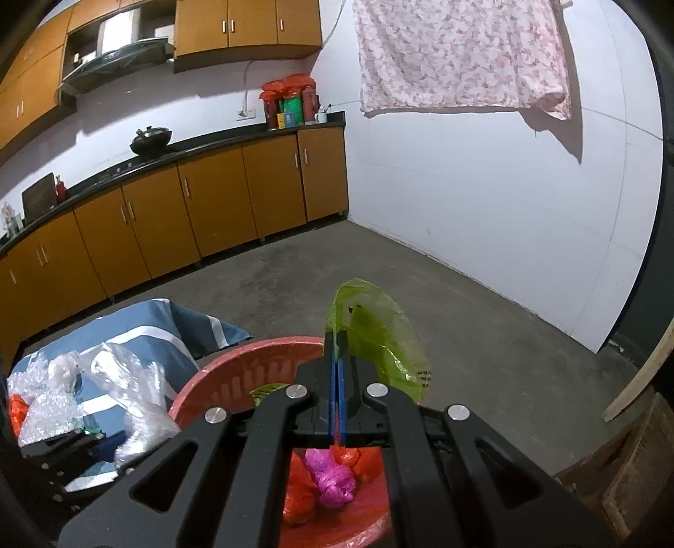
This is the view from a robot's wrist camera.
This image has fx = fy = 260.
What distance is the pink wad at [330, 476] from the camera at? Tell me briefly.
About 0.297 metres from the camera.

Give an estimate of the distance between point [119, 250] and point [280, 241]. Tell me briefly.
Roughly 1.133 metres.

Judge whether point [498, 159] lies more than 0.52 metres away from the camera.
yep

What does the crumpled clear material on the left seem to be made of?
thin plastic

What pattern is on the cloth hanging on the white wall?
a pink floral-like print

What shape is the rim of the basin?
round

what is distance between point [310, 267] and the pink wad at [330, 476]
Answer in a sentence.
It's about 1.229 metres.

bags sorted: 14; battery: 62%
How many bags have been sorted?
14 bags

